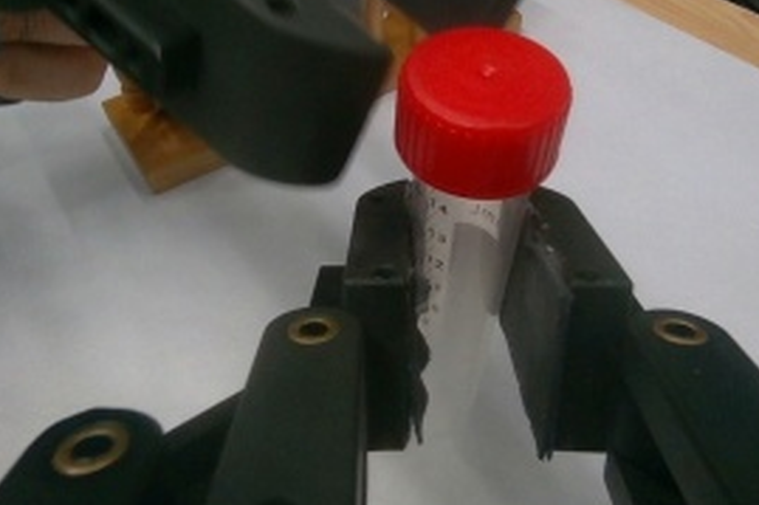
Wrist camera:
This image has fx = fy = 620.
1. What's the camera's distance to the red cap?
The camera is 6.0 cm from the red cap.
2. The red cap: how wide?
About 1.6 cm, judging by the image.
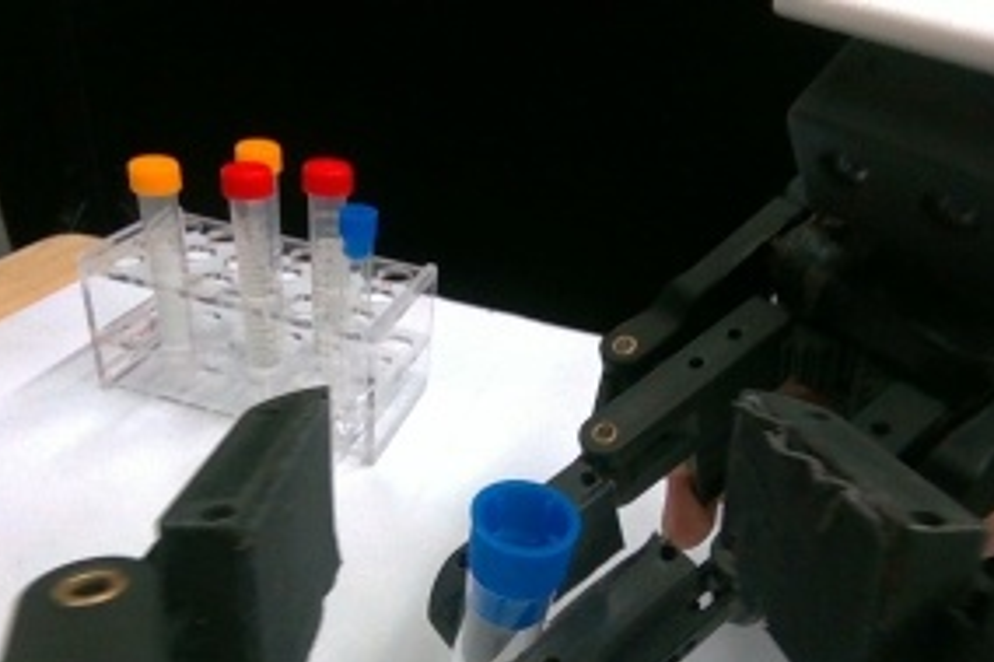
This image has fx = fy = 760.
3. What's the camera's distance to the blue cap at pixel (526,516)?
The camera is 12.1 cm from the blue cap at pixel (526,516).
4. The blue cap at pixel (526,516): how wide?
About 1.5 cm, judging by the image.
